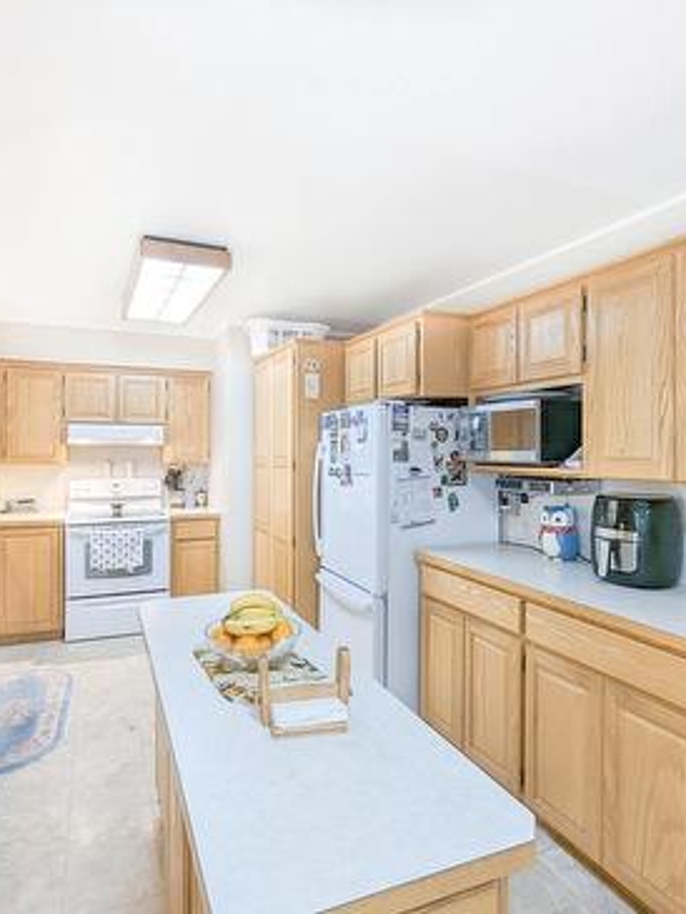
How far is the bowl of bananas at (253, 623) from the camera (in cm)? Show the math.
Edges: (208, 629), (298, 629)
Real span ≈ 24.3 cm
Span in the image = 298 - 208 = 90 px
Focal length ≈ 540 px
Distance = focal length × real span / span in the image = 540 × 24.3 / 90 = 145.8 cm
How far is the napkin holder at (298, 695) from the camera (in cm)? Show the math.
Edges: (257, 691), (351, 691)
Real span ≈ 20.1 cm
Span in the image = 351 - 257 = 94 px
Distance = focal length × real span / span in the image = 540 × 20.1 / 94 = 115.5 cm
